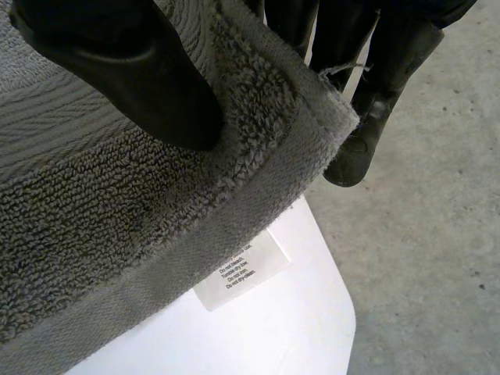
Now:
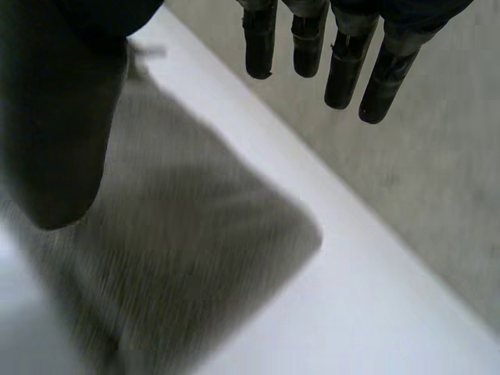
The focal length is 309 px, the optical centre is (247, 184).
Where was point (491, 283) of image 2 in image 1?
[345, 210]
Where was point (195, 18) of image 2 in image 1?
out of view
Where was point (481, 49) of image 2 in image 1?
out of view
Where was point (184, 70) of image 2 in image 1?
out of view
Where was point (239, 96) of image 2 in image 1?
out of view
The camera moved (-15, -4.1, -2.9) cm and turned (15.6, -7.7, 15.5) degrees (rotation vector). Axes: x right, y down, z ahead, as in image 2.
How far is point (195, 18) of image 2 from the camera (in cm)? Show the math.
In image 1: out of view, so can't triangulate
Depth ≈ 78.9 cm
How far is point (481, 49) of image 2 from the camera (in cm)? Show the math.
In image 1: out of view, so can't triangulate
Depth ≈ 50.5 cm
